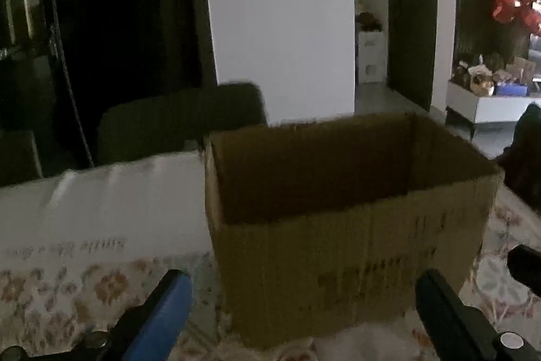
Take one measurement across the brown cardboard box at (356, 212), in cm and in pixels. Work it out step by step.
Physical size ≈ 20.0 cm
Edge pixels: (339, 119), (377, 319)
Apparent size = √((377 − 339)² + (319 − 119)²) = 204 px
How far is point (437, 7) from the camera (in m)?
2.26
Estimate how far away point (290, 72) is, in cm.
133.3
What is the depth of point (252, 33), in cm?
120.8
